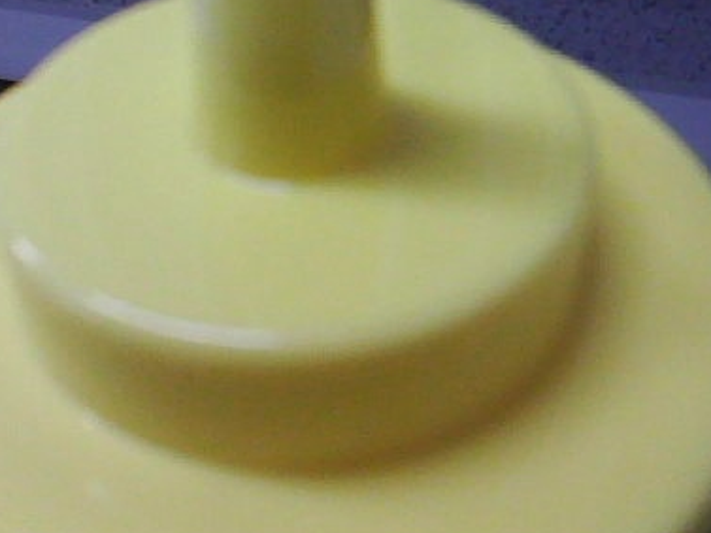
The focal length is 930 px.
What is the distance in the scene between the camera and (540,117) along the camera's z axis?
60mm

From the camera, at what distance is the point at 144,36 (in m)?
0.07

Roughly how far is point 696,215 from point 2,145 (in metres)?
0.05

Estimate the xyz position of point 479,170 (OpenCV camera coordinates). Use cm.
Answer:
(0.7, -0.6, 5.5)

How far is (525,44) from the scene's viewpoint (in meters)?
0.07

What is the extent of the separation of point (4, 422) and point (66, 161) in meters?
0.02

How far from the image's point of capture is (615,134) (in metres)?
0.07

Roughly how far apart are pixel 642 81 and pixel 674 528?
25.5 cm

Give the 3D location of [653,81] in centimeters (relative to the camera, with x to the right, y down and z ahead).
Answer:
(9.1, -5.6, 28.4)

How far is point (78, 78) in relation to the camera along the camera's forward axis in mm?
64

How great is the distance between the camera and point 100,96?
0.202ft

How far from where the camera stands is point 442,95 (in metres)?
0.06

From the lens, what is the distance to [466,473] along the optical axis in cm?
5.2

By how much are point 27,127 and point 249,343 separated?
0.082ft

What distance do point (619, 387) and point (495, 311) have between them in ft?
0.04

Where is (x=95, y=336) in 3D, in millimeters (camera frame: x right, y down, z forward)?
(-14, 4, 49)

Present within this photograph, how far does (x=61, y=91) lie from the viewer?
0.06 meters

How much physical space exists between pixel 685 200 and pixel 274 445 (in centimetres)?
3.5
